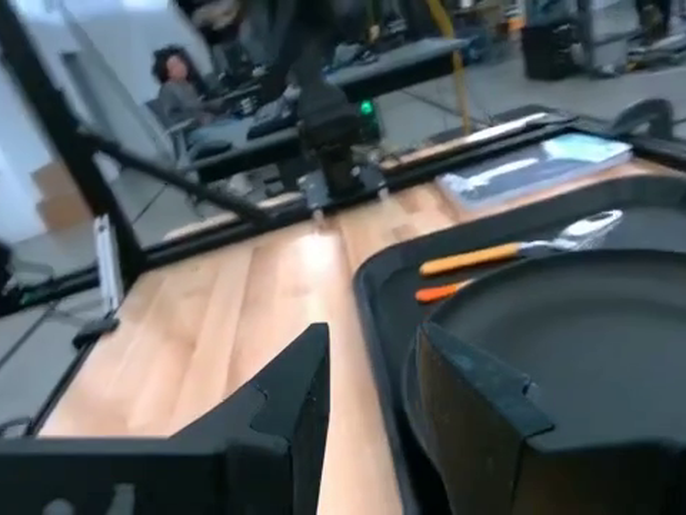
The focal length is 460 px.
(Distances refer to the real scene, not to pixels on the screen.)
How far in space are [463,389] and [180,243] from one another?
0.78 meters

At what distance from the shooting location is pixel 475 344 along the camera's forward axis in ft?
1.23

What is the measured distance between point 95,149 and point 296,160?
1.906ft

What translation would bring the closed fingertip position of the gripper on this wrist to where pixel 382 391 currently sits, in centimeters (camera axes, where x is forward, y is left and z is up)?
(22.1, -1.9, -7.6)

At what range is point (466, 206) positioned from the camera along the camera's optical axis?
613 millimetres

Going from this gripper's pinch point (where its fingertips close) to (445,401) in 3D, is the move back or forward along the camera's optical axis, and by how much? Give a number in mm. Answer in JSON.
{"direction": "back", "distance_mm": 21}

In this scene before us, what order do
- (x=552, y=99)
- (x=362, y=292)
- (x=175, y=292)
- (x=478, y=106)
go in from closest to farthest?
1. (x=362, y=292)
2. (x=175, y=292)
3. (x=552, y=99)
4. (x=478, y=106)

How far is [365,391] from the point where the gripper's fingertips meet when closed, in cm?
27.1

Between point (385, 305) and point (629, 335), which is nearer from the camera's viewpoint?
point (629, 335)

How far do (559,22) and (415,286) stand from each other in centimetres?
492.0

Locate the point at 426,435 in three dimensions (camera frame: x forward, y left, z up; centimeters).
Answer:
(29.8, -5.4, -11.4)

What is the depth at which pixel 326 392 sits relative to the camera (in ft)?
0.30

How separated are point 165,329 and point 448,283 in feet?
1.12

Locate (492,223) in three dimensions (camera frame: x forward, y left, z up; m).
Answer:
(0.523, -0.167, 0.038)

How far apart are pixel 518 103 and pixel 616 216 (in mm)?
4330

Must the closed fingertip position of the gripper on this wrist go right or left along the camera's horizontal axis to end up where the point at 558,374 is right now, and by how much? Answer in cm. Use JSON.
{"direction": "right", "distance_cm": 14.2}

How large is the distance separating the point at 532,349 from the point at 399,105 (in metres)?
5.16

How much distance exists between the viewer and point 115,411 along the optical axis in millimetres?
442

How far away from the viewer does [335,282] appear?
1.773 ft

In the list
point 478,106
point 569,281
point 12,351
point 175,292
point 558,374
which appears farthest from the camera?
point 478,106

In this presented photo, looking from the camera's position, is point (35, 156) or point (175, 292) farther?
point (35, 156)

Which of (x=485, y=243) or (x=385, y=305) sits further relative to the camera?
(x=485, y=243)

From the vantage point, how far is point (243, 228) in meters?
0.76

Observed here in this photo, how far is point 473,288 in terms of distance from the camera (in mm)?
392

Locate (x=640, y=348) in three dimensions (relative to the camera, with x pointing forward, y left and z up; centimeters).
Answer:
(32.3, -20.7, -6.3)

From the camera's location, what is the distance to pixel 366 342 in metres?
0.39

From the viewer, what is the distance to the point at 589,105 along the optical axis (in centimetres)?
366.3
